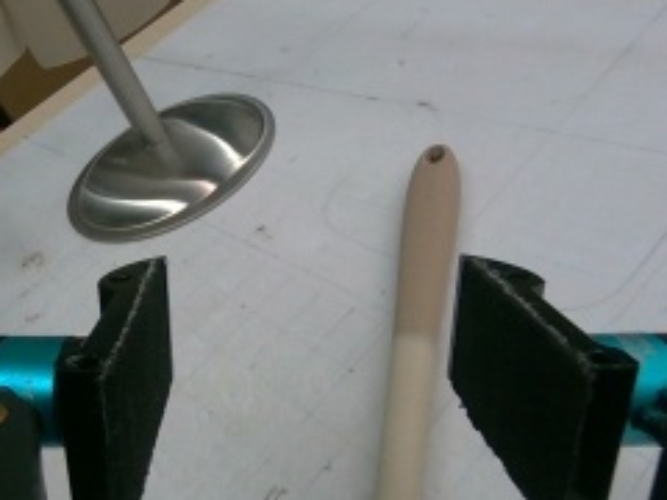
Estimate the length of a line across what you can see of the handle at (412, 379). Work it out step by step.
Actual span ≈ 1.6 cm
Opposite edges: (390, 377), (437, 383)
Span in pixels = √((437 - 390)² + (383 - 377)²) = 47 px
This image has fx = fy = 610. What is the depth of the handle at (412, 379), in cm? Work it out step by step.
Depth = focal length × actual span / span in pixels = 610 × 1.6 / 47 = 20.8 cm
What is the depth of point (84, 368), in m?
0.072
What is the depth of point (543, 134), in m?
0.284
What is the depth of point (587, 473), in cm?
7.1
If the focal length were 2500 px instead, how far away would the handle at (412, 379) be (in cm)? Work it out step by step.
Depth = focal length × actual span / span in pixels = 2500 × 1.6 / 47 = 85.1 cm
